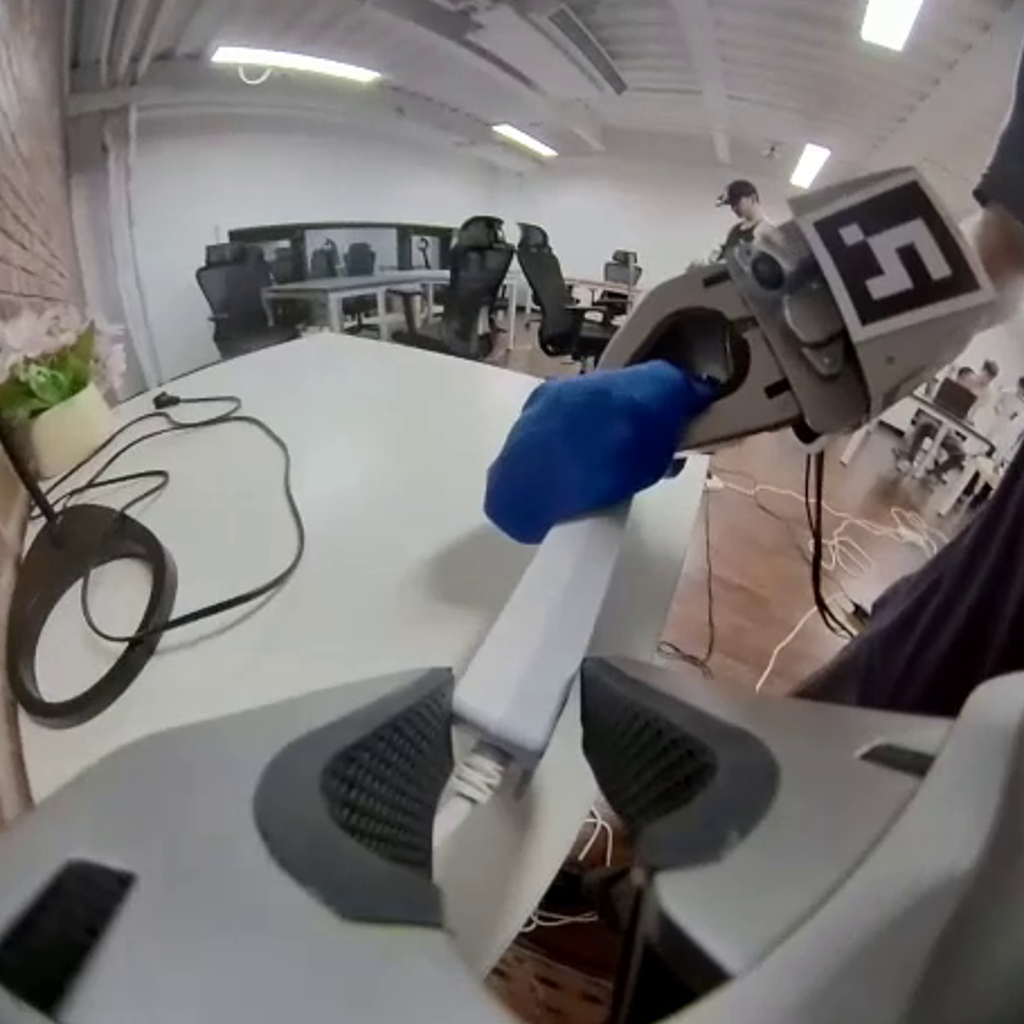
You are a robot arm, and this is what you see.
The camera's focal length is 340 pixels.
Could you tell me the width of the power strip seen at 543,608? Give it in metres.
0.030m
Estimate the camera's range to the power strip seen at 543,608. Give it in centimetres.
11.1cm
